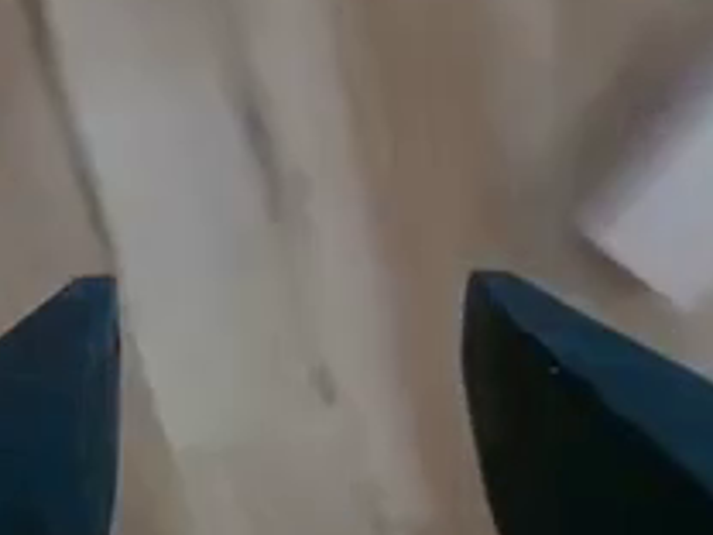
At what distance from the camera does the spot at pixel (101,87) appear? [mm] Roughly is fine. It's 227 mm away.
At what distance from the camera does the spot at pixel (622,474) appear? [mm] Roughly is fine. It's 80 mm away.
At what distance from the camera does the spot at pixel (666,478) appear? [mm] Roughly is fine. It's 75 mm away.
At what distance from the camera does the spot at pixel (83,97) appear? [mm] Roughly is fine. It's 227 mm away.
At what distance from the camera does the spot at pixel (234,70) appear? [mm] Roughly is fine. It's 233 mm away.
